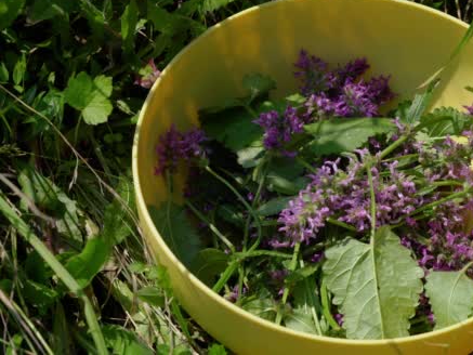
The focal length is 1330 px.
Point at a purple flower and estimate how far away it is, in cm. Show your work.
Location: (340, 89)
Edge pixels: (294, 75), (390, 100)
Span in pixels = √((390 - 294)² + (100 - 75)²) = 99 px
True span ≈ 6.2 cm
Distance from the camera = focal length · true span / span in pixels = 1330 · 6.2 / 99 = 83.3 cm
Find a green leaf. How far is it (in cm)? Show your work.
Location: (373, 286)
Edge pixels: (359, 241), (389, 338)
Span in pixels = √((389 - 359)² + (338 - 241)²) = 102 px
True span ≈ 5.8 cm
Distance from the camera = focal length · true span / span in pixels = 1330 · 5.8 / 102 = 75.6 cm
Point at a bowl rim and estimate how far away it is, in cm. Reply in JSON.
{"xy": [317, 337], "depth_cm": 70.8}
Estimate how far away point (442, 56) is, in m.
0.853
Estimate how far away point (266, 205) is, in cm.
77.9
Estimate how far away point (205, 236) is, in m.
0.805
